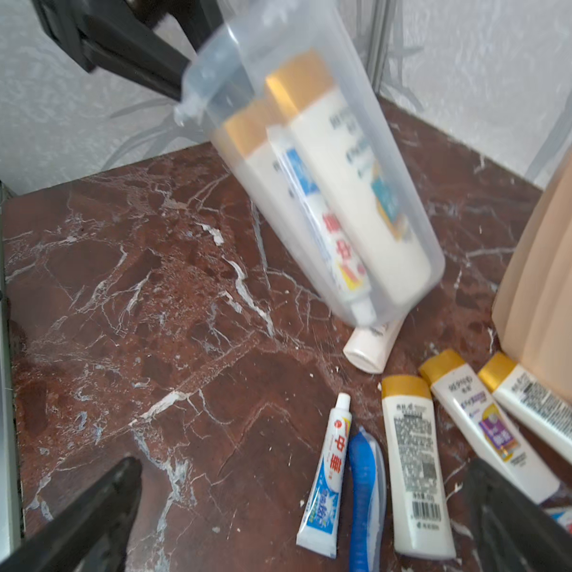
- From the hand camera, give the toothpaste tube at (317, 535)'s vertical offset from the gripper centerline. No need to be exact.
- Move 6 inches down.
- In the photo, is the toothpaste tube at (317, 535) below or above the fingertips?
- In the photo, the toothpaste tube at (317, 535) is below the fingertips.
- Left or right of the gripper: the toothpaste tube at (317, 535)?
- That's right.
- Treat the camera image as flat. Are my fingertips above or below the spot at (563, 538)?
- The fingertips appear above the spot at (563, 538) in the camera image.
